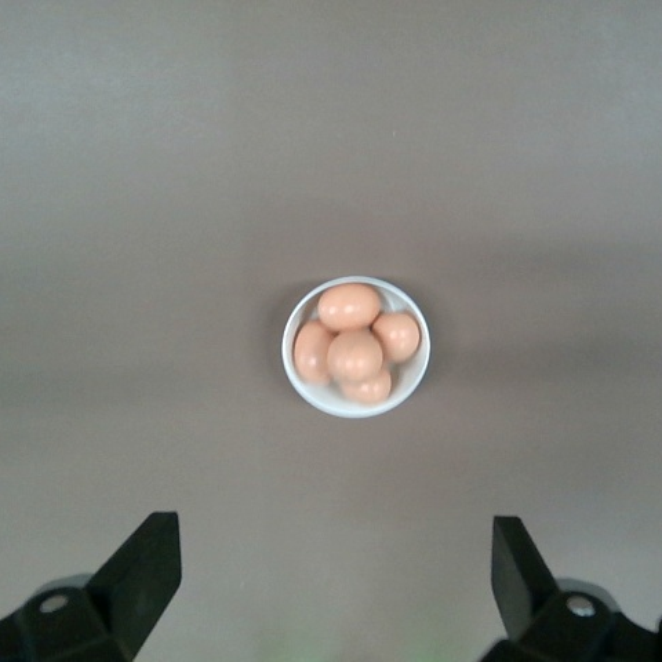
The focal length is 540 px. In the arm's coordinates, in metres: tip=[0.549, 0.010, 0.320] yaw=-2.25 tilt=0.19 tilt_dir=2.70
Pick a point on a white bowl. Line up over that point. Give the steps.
White bowl: pixel (327, 399)
Spot straight below the gripper: (342, 310)
Gap right in the image ≈ -0.014 m
Gap up in the image ≈ -0.081 m
Image right, in the arm's axes = (cos(yaw), sin(yaw)) = (cos(-2.25), sin(-2.25)) = (-0.628, -0.778)
Image up, in the arm's axes = (-sin(yaw), cos(yaw)) = (0.778, -0.628)
Move = gap right × image right + gap up × image up = -0.014 × (-0.628, -0.778) + (-0.081) × (0.778, -0.628) = (-0.054, 0.062) m
Goal = tip + move = (0.549, 0.010) + (-0.054, 0.062) = (0.495, 0.072) m
Distance to move = √((-0.054)² + 0.062²) = 0.082 m
Lined up before the move (within 0.02 m)? 0.082 ≥ 0.02, so no
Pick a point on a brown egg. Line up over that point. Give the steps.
Brown egg: pixel (349, 306)
Spot straight below the gripper: (342, 310)
Gap right in the image ≈ 0.006 m
Gap up in the image ≈ 0.002 m
Image right, in the arm's axes = (cos(yaw), sin(yaw)) = (cos(-2.25), sin(-2.25)) = (-0.628, -0.778)
Image up, in the arm's axes = (-sin(yaw), cos(yaw)) = (0.778, -0.628)
Move = gap right × image right + gap up × image up = 0.006 × (-0.628, -0.778) + 0.002 × (0.778, -0.628) = (-0.002, -0.006) m
Goal = tip + move = (0.549, 0.010) + (-0.002, -0.006) = (0.547, 0.004) m
Distance to move = √((-0.002)² + (-0.006)²) = 0.006 m
Lined up before the move (within 0.02 m)? 0.006 < 0.02, so yes
